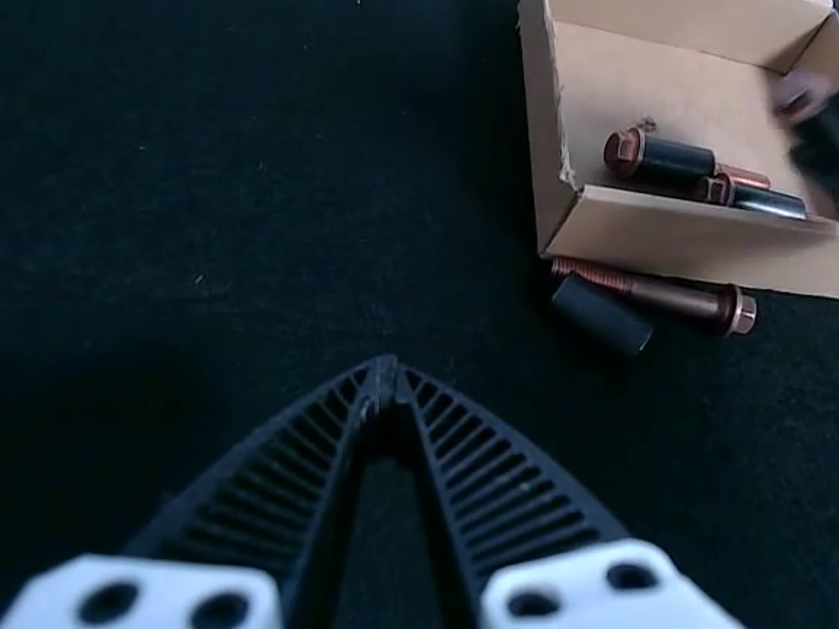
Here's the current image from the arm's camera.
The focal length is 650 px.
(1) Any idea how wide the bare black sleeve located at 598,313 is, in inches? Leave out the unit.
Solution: 0.5
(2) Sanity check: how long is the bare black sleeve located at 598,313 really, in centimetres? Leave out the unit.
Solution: 3.4
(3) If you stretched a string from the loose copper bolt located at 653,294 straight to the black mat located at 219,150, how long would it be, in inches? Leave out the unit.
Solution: 6.3
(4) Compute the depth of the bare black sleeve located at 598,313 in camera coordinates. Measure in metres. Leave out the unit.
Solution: 0.215
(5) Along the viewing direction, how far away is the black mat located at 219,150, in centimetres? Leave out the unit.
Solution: 23.0
